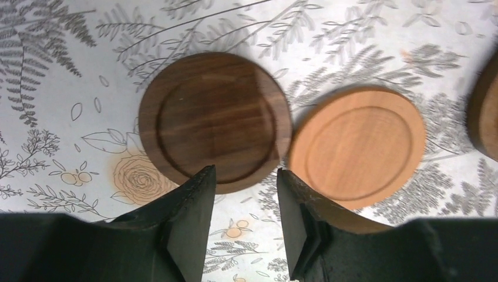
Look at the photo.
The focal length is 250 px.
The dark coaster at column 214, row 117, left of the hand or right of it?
Left
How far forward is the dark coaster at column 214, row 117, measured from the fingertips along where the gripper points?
2.4 cm
